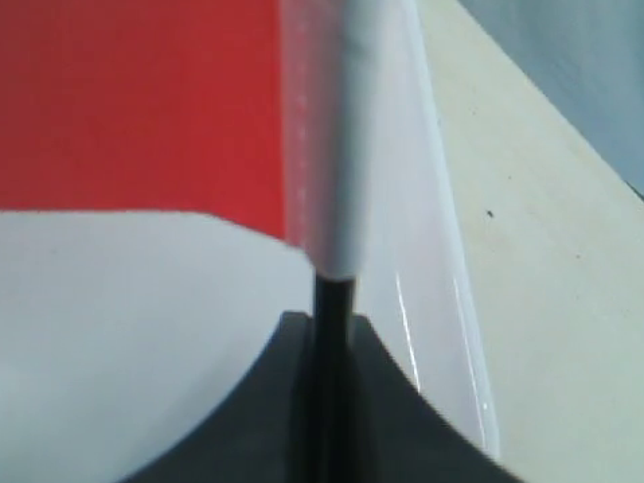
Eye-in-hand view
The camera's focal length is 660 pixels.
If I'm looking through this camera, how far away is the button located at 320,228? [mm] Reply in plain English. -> No button in view, so I can't say.
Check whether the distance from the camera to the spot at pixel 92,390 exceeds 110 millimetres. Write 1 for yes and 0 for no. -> 1
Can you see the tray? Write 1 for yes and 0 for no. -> 1
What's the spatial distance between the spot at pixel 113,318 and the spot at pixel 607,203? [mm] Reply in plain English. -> About 206 millimetres, straight-line.
